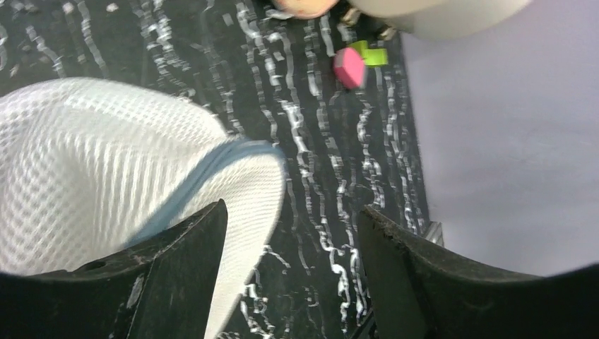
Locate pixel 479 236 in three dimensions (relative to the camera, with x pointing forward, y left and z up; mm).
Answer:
(676, -415, -144)

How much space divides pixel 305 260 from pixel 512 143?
503mm

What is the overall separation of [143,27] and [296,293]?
28.6 cm

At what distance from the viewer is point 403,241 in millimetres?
95

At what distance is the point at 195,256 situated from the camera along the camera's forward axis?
0.347 ft

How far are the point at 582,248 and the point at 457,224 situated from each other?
0.214 meters

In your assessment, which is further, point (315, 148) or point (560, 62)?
point (560, 62)

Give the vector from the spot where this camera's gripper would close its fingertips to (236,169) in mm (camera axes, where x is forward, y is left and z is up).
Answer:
(16, 29, 21)

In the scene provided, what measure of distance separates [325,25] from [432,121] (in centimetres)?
37.8

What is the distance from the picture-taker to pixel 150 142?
0.145 m

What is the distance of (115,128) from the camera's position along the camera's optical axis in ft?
0.477

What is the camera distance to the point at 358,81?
42.1 centimetres

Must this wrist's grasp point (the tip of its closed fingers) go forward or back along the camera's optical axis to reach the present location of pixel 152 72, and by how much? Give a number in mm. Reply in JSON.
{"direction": "forward", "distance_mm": 75}

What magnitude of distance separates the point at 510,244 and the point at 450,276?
734 mm

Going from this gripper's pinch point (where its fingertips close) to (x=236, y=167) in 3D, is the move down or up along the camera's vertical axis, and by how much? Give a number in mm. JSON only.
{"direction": "up", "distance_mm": 21}

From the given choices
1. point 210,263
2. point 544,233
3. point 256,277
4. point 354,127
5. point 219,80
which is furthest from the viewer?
point 544,233

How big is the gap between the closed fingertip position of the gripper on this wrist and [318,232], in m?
0.228

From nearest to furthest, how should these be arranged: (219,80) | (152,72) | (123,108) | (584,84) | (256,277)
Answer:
(123,108) → (152,72) → (219,80) → (256,277) → (584,84)

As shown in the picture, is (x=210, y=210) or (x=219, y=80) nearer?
(x=210, y=210)

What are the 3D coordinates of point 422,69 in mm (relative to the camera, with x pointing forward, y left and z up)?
(648, -274, 220)

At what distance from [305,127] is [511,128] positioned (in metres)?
0.464

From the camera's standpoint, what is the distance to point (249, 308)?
283 millimetres

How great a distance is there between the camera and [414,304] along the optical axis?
0.076 metres

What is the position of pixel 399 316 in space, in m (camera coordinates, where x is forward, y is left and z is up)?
(0.087, -0.030, -0.041)

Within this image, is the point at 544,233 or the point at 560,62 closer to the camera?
the point at 560,62

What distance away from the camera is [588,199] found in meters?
0.547

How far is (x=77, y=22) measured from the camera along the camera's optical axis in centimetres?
18.9
